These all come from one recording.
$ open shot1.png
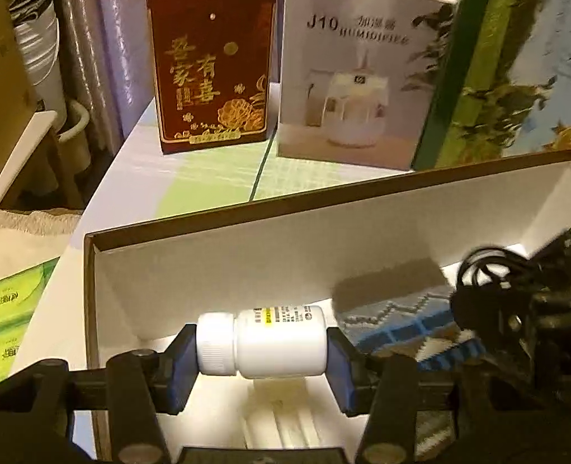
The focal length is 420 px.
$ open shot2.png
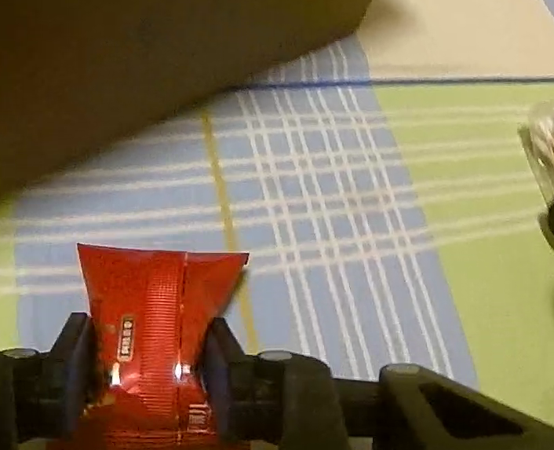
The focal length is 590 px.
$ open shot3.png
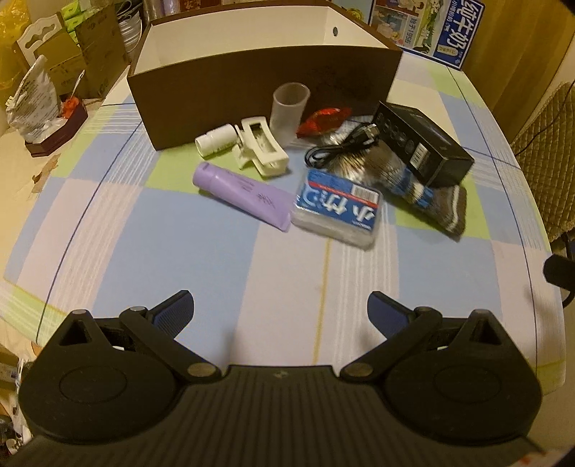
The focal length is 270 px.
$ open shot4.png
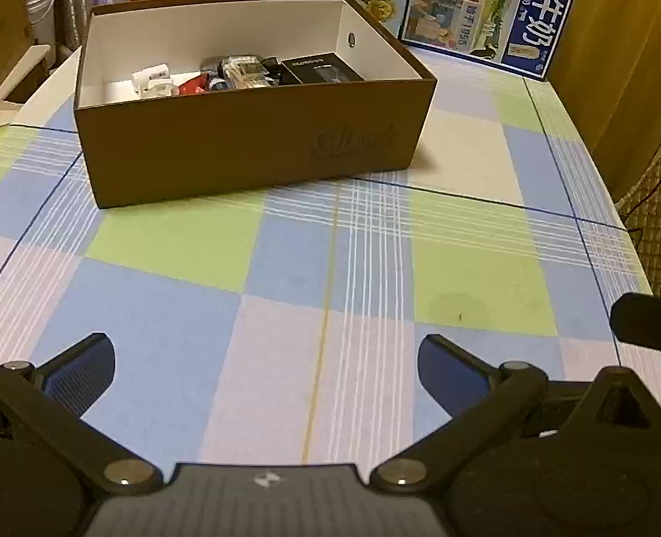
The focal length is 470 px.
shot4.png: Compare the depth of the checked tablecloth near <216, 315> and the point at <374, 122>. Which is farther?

point at <374, 122>

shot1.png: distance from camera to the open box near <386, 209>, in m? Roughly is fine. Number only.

0.24

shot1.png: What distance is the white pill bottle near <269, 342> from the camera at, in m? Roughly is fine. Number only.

0.13

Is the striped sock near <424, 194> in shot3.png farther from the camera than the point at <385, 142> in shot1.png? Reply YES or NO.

NO

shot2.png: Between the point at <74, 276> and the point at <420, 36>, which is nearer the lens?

point at <74, 276>

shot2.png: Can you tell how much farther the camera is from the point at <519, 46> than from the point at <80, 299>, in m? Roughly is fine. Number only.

0.11

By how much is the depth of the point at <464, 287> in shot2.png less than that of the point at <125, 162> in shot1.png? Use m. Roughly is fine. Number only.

0.18

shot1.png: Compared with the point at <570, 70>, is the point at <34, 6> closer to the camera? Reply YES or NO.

NO

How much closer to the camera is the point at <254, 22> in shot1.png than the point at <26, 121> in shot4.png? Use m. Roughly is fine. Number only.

0.16

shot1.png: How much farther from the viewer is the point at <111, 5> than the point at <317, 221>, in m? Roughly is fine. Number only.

0.88

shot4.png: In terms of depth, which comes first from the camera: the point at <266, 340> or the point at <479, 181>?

point at <266, 340>

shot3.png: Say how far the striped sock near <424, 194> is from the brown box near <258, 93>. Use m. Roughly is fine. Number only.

0.22

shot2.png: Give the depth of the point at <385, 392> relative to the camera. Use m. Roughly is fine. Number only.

0.09

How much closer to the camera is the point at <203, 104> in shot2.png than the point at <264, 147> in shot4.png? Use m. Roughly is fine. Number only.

0.21

